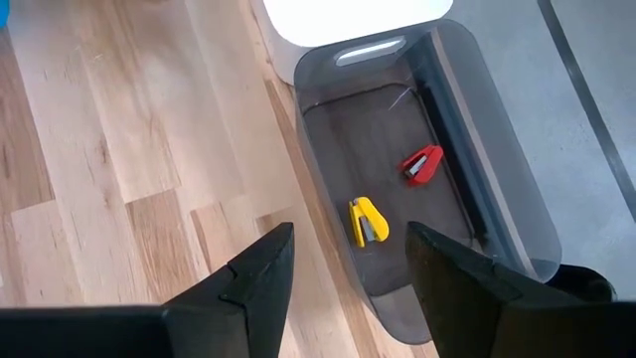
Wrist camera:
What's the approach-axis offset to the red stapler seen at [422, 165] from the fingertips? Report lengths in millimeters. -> 167 millimeters.
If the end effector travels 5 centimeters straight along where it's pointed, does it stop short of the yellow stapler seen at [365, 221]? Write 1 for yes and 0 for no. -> 1
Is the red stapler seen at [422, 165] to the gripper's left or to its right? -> Right.
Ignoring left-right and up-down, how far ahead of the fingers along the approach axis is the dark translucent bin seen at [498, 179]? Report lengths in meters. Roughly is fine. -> 0.15 meters.
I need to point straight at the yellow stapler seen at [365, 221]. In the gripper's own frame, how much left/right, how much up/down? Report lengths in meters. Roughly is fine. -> Right by 0.02 meters, then down by 0.07 meters.
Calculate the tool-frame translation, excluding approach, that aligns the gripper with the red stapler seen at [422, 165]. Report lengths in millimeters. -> Right by 74 millimeters, then down by 30 millimeters.
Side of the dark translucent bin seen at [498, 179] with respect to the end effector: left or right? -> Right.
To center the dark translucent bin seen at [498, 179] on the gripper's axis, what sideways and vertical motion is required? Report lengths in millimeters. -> Right by 134 millimeters, then down by 38 millimeters.
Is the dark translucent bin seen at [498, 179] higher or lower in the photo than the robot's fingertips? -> Higher.
